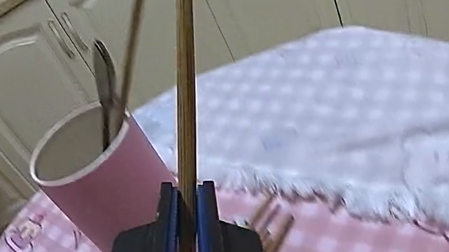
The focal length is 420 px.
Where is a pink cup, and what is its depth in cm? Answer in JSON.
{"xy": [107, 193], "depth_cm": 25.1}
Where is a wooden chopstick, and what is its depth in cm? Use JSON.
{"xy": [185, 114], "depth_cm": 13.1}
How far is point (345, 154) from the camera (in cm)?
29.9
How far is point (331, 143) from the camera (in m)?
0.314
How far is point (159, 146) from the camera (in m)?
0.410
